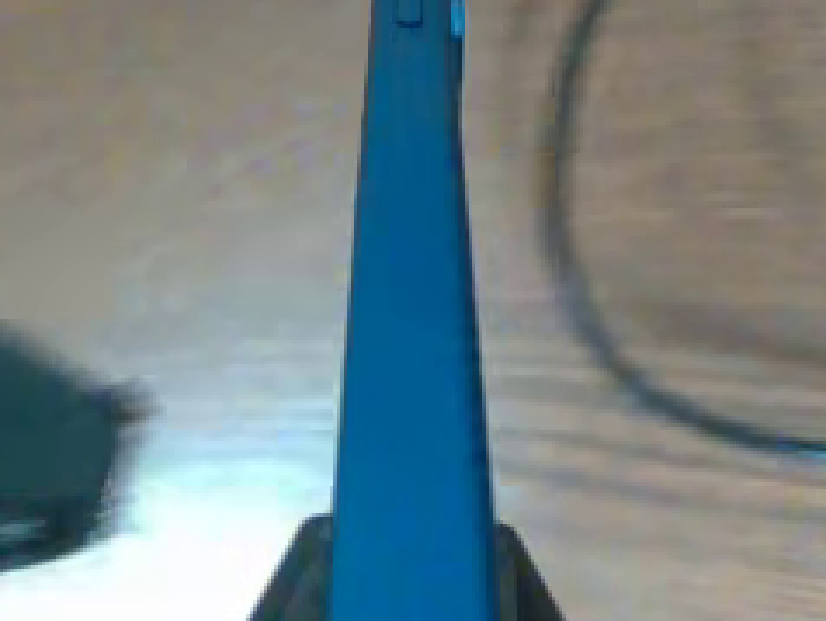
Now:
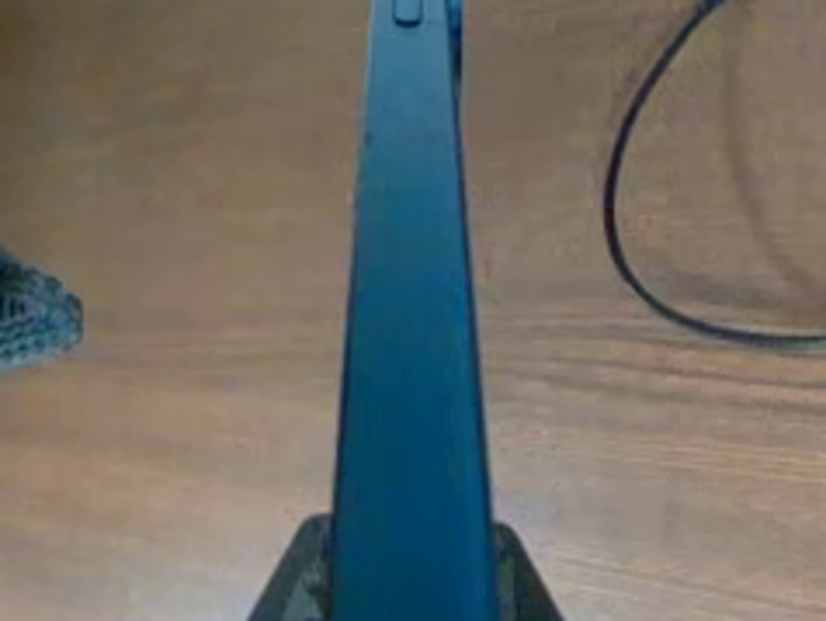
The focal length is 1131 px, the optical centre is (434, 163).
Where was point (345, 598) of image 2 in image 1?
on the gripper
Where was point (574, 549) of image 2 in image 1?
out of view
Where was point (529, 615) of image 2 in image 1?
on the gripper
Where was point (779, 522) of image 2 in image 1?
out of view
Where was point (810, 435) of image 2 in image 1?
out of view
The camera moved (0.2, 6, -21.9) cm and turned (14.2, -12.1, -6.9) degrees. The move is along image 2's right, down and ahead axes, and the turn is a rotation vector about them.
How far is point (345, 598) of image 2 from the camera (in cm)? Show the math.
In image 1: it moves with the camera, so can't triangulate
Estimated depth ≈ 7.1 cm
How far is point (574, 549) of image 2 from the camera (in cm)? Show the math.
In image 1: out of view, so can't triangulate
Estimated depth ≈ 46.3 cm
